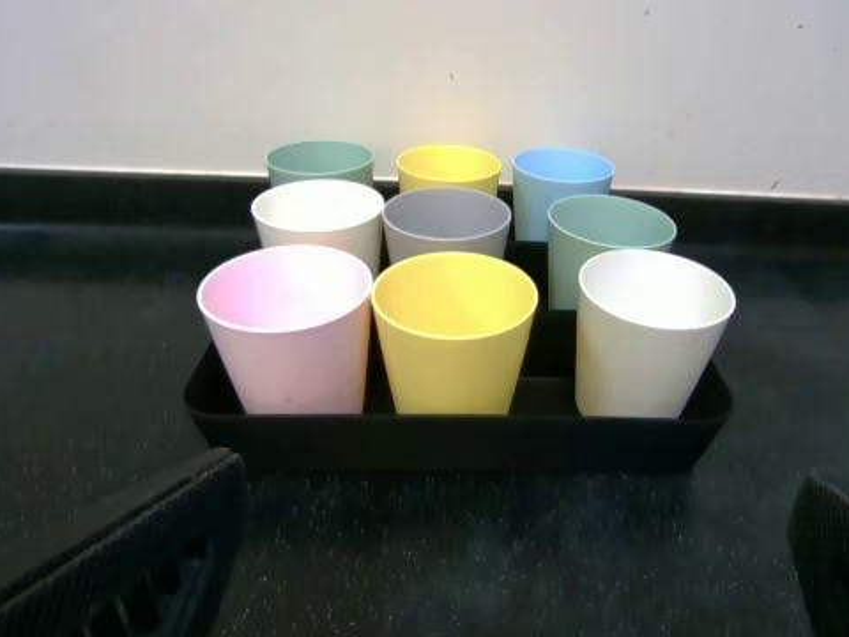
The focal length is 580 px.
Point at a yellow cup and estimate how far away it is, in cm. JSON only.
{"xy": [453, 298], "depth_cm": 29.3}
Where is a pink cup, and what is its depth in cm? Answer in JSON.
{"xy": [283, 298], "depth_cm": 28.1}
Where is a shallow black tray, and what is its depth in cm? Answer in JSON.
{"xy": [540, 439], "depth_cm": 26.9}
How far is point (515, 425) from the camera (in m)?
0.261
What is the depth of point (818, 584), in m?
0.084
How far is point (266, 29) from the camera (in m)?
0.420
